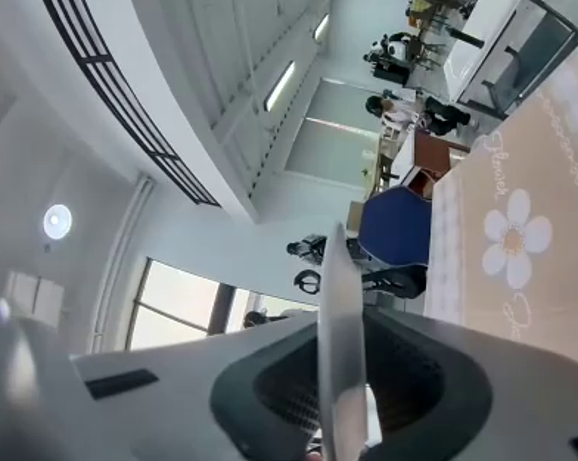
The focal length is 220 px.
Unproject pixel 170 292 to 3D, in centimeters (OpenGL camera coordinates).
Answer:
(-227.0, -118.0, -429.1)

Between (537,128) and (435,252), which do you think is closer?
(537,128)

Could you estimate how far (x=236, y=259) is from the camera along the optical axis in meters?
4.09

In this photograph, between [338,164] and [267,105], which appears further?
[338,164]

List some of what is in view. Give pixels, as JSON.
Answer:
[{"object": "plate", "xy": [336, 327]}]

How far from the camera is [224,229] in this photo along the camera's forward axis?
13.845 feet

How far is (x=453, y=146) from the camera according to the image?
1.45 metres

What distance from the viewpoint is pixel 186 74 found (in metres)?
1.81

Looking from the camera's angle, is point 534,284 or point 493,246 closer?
point 534,284

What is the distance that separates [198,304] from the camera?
4194mm

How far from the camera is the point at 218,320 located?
406.8cm

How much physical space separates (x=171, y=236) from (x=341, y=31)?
5.75 meters

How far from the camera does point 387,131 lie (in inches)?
159.85

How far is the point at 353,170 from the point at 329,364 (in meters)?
4.58

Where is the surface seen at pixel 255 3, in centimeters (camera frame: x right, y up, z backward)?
(-65.2, 275.6, -206.3)

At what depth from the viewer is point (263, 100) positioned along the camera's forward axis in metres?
3.07

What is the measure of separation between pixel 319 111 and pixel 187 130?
3.74 meters

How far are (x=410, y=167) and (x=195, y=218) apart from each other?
3.92 m
